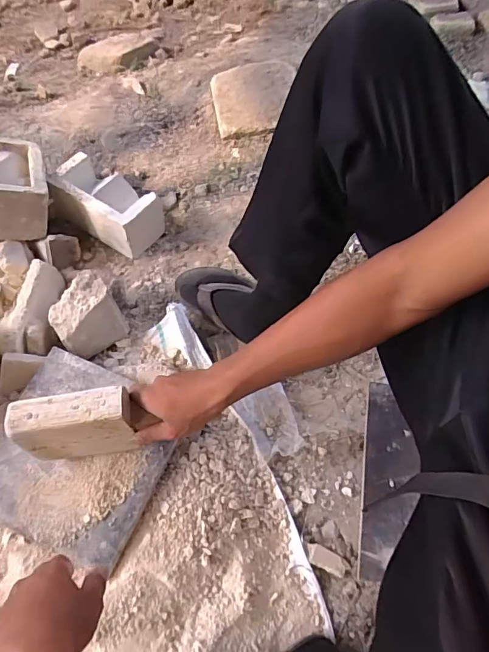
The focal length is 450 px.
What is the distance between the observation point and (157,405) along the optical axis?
55.1 centimetres

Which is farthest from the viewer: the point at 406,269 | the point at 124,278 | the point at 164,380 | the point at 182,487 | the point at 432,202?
the point at 124,278

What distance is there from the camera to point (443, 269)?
1.189 ft

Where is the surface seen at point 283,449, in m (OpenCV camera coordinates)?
(0.060, 0.191, 0.691)

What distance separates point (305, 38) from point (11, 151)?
875mm

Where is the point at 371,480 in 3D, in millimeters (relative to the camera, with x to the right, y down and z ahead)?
(160, 194, 561)

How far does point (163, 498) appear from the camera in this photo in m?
0.62

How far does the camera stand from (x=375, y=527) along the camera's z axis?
0.54 meters

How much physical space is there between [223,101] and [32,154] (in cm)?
43.0

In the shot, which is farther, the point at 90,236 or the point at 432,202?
the point at 90,236

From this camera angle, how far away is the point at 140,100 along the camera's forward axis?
3.647 feet

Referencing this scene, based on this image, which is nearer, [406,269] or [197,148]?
[406,269]

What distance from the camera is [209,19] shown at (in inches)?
63.88

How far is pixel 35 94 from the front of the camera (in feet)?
4.20

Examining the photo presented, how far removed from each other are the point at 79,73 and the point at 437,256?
1.44m

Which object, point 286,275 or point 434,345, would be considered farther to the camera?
point 286,275

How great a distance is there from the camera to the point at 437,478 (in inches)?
14.45

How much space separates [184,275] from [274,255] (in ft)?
1.00

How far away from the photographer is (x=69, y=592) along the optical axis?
343mm

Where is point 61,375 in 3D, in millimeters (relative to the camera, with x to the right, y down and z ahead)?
(-282, 76, 688)

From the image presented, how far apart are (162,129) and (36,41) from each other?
950 mm

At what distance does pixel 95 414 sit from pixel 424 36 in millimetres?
507

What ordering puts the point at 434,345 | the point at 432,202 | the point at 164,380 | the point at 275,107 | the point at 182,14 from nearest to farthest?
the point at 432,202 < the point at 434,345 < the point at 164,380 < the point at 275,107 < the point at 182,14
